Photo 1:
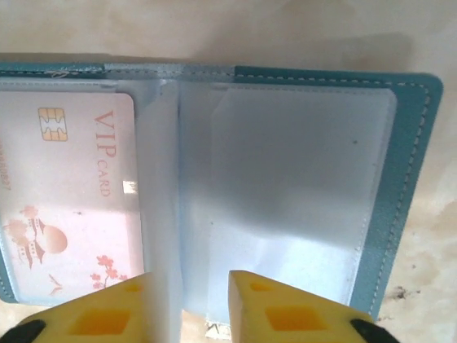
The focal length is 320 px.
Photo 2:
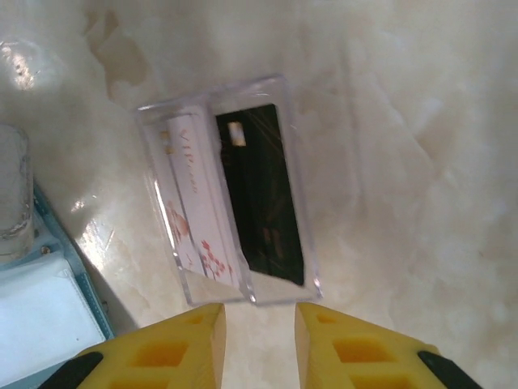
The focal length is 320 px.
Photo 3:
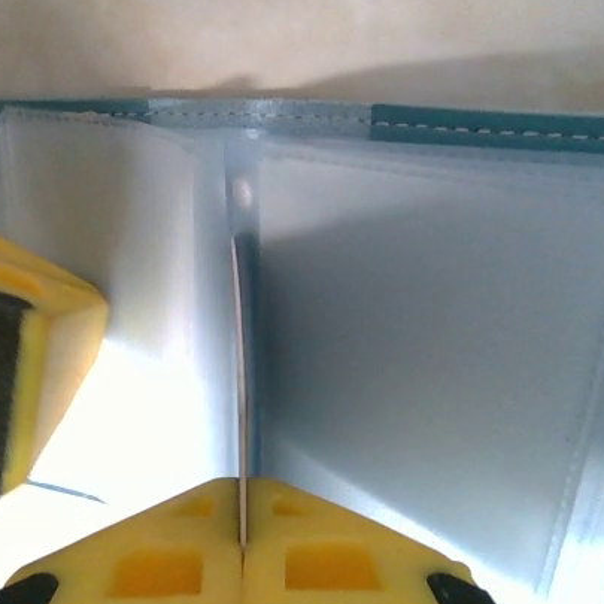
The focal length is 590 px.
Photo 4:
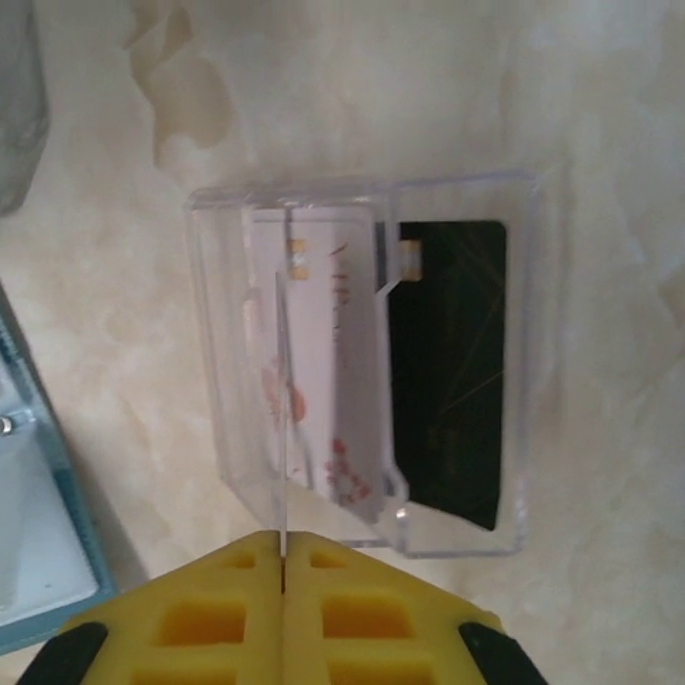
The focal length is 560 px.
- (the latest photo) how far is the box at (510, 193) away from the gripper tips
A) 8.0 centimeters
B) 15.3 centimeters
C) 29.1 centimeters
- B
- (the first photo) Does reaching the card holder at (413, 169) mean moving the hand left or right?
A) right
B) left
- A
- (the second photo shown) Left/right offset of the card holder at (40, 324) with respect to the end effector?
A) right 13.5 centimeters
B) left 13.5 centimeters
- B
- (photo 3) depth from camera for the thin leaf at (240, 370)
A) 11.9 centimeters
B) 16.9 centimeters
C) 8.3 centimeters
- A
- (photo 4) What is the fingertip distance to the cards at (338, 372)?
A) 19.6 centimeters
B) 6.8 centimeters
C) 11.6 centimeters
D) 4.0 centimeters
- B
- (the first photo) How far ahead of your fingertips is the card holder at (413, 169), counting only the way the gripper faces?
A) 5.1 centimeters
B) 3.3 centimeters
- B
